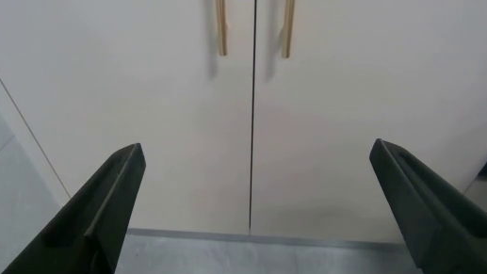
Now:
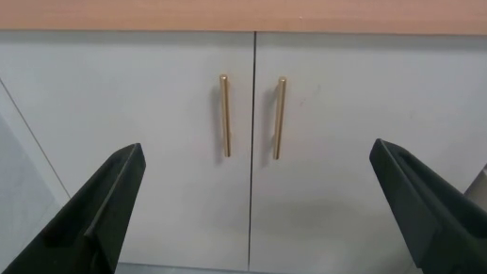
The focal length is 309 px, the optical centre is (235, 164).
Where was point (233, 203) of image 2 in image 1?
[230, 137]
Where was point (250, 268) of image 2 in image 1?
[251, 232]
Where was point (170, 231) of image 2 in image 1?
[155, 179]
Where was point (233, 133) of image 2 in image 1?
[230, 24]
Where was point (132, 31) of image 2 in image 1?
out of view
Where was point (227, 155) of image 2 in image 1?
[223, 54]
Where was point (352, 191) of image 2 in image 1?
[378, 116]
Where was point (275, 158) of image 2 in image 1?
[285, 57]
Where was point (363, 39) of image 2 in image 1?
out of view
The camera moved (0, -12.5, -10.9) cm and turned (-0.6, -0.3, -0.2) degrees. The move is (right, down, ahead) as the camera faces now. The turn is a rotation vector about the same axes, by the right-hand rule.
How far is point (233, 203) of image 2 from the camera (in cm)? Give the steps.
Same point in image 1: (230, 137)
Lens distortion: small
Corrected for the turn = (230, 137) rotated by (0.6, 0.3, 0.2) degrees = (232, 134)
Parallax in y = 134 − 203 = -69 px
Pixels from centre = 134 − 164 = -30 px
Depth = (focal length × move down − pixels from centre × move ahead) ÷ parallax = (309 × (-12.5) − (-30) × (-10.9)) ÷ (-69) = (-3862.5 − 327) ÷ (-69) = -4189.5 ÷ (-69) = 60.7 cm
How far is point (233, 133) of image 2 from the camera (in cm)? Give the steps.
Same point in image 1: (230, 24)
Lens distortion: small
Corrected for the turn = (230, 24) rotated by (0.6, 0.3, 0.2) degrees = (232, 20)
Parallax in y = 20 − 133 = -113 px
Pixels from centre = 20 − 164 = -144 px
Depth = (focal length × move down − pixels from centre × move ahead) ÷ parallax = (309 × (-12.5) − (-144) × (-10.9)) ÷ (-113) = (-3862.5 − 1569.6) ÷ (-113) = -5432.1 ÷ (-113) = 48.1 cm
